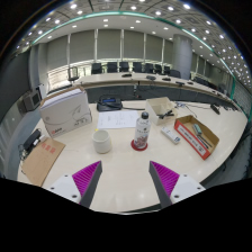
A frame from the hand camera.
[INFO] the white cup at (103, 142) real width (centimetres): 8
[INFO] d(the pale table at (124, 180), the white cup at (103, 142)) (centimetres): 19
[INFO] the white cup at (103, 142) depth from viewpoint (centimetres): 41
